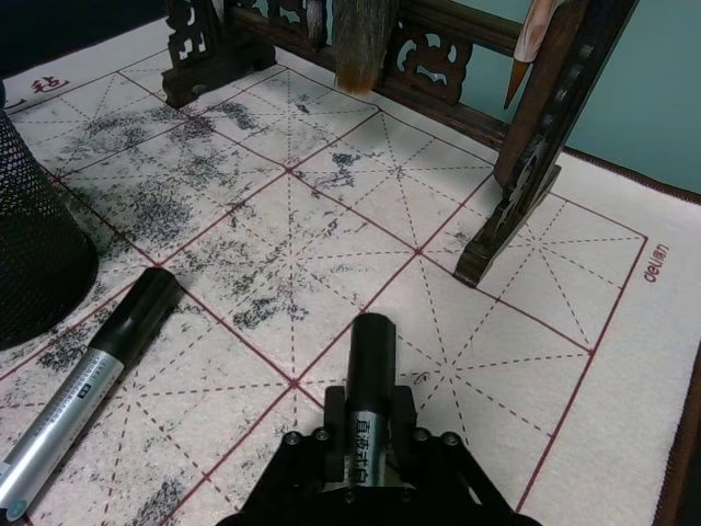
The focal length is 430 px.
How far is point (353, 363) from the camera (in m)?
0.167
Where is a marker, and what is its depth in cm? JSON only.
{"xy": [127, 331], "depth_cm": 18.7}
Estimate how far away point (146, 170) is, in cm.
27.6
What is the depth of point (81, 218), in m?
0.248
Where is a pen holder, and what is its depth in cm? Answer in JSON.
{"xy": [47, 254], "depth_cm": 19.1}
